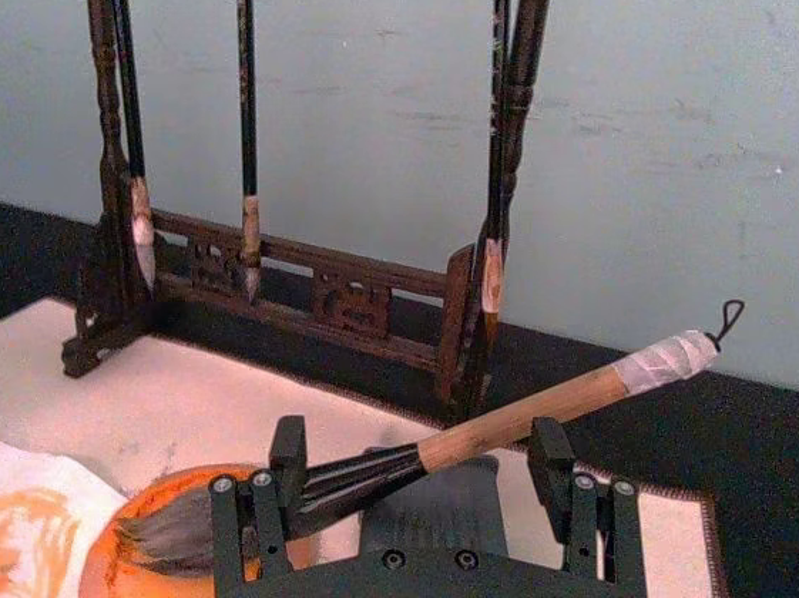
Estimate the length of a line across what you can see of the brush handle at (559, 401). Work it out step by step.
Real size ≈ 11.6 cm
Edges: (419, 453), (714, 344)
Size in pixels = √((714 − 419)² + (453 − 344)²) = 314 px
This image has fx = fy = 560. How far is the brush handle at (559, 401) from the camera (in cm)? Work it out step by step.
Depth = focal length × real size / size in pixels = 560 × 11.6 / 314 = 20.7 cm
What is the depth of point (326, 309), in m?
0.340
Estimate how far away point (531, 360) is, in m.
0.418
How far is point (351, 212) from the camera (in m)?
0.499
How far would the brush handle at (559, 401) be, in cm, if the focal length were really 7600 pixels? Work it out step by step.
Depth = focal length × real size / size in pixels = 7600 × 11.6 / 314 = 280.8 cm
